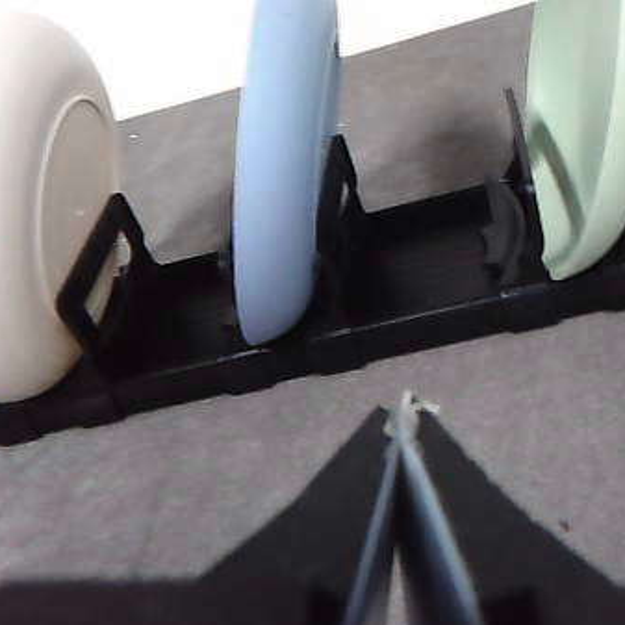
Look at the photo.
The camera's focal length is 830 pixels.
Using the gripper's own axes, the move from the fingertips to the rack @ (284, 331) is 2.3 inches to the left, 4.0 inches down and 9.5 inches forward.
